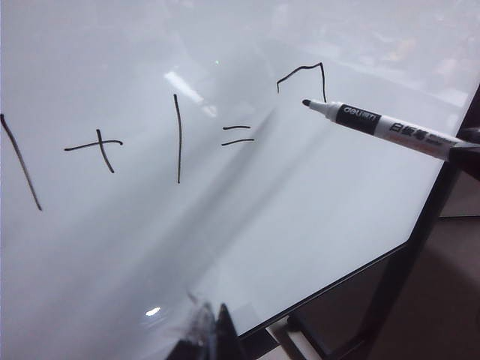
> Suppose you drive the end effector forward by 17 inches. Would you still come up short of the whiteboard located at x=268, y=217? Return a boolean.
False
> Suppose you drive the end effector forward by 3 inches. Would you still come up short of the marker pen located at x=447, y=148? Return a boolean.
True
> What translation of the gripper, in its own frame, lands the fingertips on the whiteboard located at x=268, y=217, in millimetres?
You'd move 30 millimetres to the right, 122 millimetres down and 222 millimetres forward.
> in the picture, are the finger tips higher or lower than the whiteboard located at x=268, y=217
The finger tips are lower in the picture.
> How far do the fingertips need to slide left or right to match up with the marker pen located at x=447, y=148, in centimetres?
12.9 centimetres to the right, more or less.
